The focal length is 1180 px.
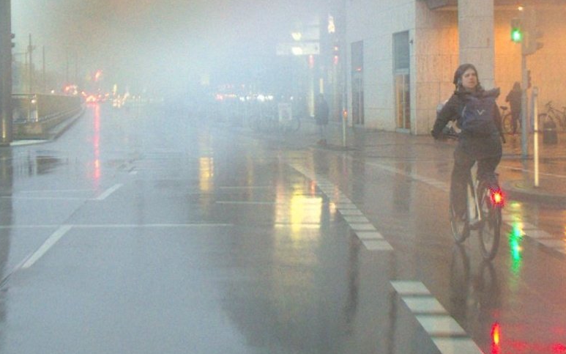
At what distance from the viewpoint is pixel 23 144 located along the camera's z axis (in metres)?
34.1

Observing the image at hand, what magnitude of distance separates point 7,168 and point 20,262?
25976 mm

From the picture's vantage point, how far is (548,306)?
843cm

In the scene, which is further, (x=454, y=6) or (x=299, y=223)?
(x=299, y=223)

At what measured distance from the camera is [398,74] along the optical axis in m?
45.1

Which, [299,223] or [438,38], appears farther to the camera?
[299,223]

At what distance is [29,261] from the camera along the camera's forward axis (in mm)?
10158

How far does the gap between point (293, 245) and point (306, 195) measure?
198cm

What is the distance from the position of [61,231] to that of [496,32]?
25.8 metres

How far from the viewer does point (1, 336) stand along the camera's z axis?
287 inches

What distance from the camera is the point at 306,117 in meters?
47.5

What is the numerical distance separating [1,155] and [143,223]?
1774cm

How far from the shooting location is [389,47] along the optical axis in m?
46.7

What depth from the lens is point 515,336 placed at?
33.5ft

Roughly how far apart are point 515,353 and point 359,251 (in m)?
37.1

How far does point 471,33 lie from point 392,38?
9302 mm

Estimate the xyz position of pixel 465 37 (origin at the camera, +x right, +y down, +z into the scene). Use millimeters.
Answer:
(5576, -4090, 36407)

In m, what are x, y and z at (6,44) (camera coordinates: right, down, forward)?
(-8.37, -3.81, 35.25)

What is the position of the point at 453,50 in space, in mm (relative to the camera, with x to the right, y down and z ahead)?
(6004, -4247, 41928)

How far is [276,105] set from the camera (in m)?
47.4
